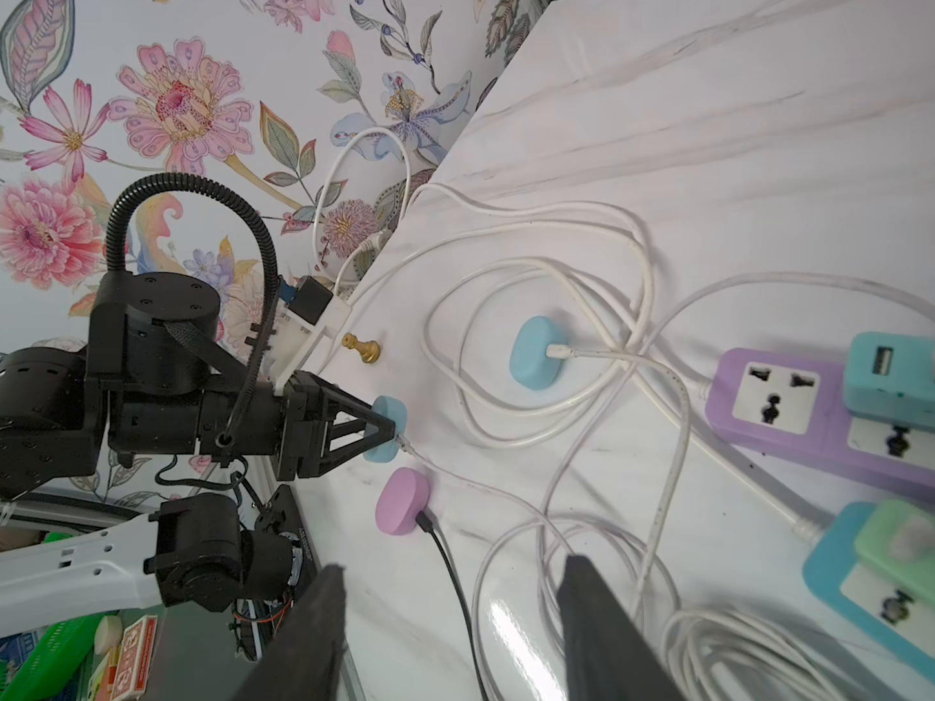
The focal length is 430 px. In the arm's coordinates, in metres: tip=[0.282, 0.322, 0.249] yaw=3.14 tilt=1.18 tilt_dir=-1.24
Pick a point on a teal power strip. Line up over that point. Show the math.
Teal power strip: at (825, 567)
Going straight down, the gripper lands at: (690, 638)
Error right in the image ≈ 0.068 m
Error up in the image ≈ 0.025 m
Image right, in the arm's axes = (cos(yaw), sin(yaw)) = (cos(3.14), sin(3.14)) = (-1.000, 0.002)
Image up, in the arm's axes = (-sin(yaw), cos(yaw)) = (-0.002, -1.000)
Move = error right × image right + error up × image up = 0.068 × (-1.000, 0.002) + 0.025 × (-0.002, -1.000) = (-0.068, -0.025) m
Target = tip + move = (0.282, 0.322) + (-0.068, -0.025) = (0.214, 0.297) m
Distance to move = √((-0.068)² + (-0.025)²) = 0.072 m
Lined up to begin with (within 0.02 m)? 0.072 ≥ 0.02, so no
